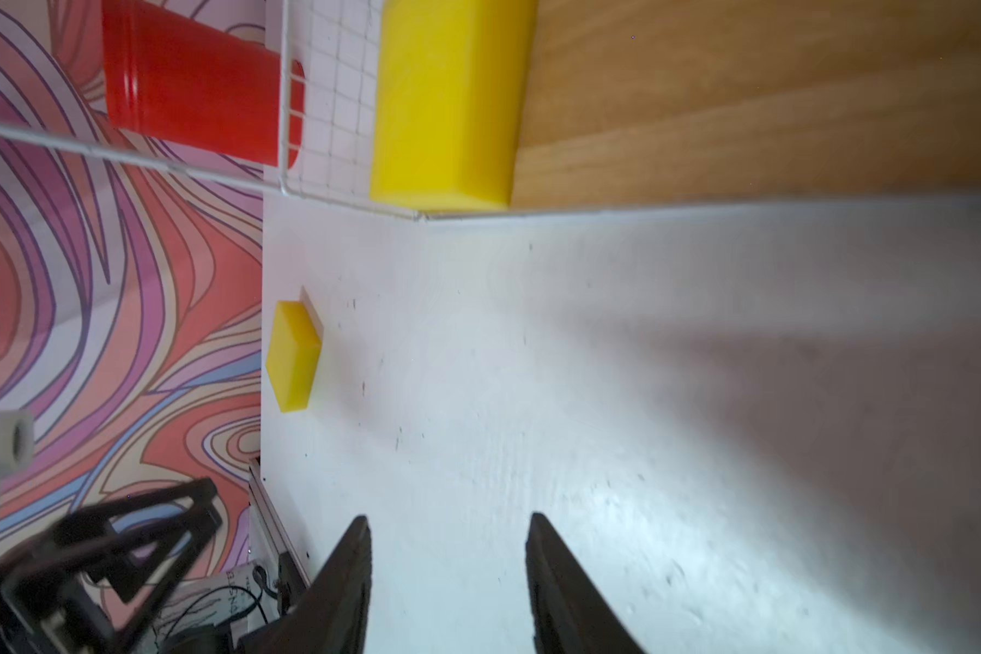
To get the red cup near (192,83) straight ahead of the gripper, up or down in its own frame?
Go up.
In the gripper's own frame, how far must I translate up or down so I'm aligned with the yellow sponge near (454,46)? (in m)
Go 0.113 m up.
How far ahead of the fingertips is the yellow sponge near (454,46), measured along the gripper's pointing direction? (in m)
0.099 m ahead.
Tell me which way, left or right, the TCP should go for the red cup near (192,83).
Left, judging by the image.
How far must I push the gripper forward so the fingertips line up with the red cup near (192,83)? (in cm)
That'd be 31.3 cm.
